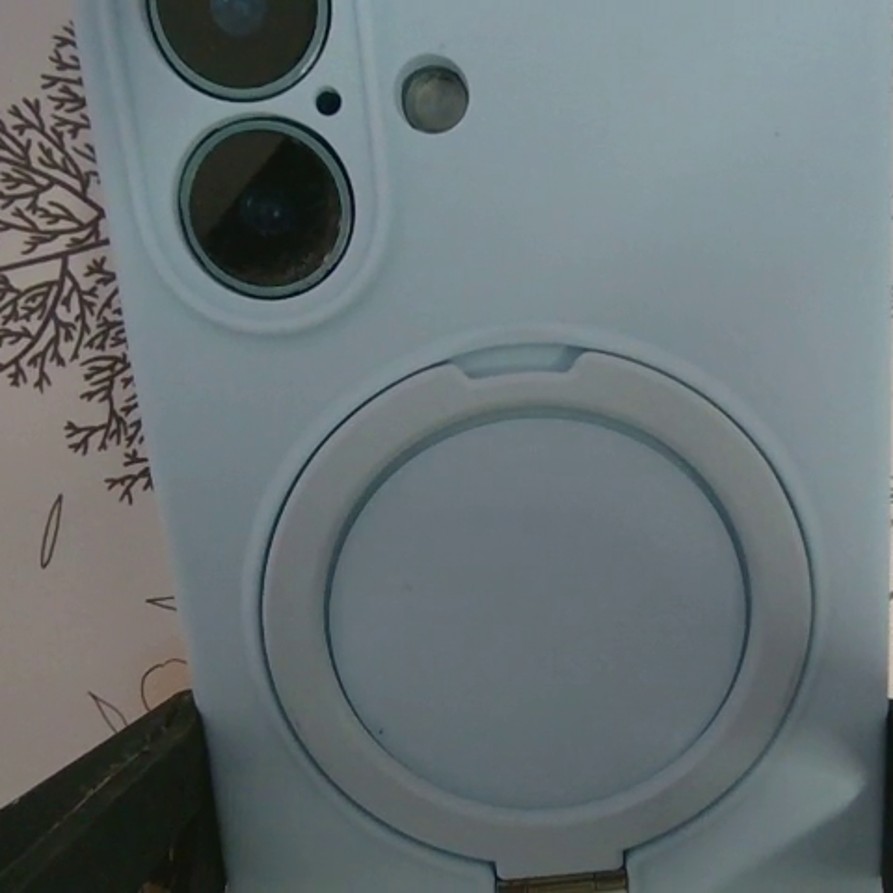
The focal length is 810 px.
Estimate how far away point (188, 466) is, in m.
0.08
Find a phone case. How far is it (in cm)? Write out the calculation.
Pixel: (518, 454)
Edge pixels: (146, 446), (886, 446)
Size in pixels = 886 - 146 = 740 px
True size ≈ 7.6 cm
Depth = focal length * true size / size in pixels = 810 * 7.6 / 740 = 8.3 cm
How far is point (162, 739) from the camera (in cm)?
7.7
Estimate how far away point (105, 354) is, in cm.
8.9
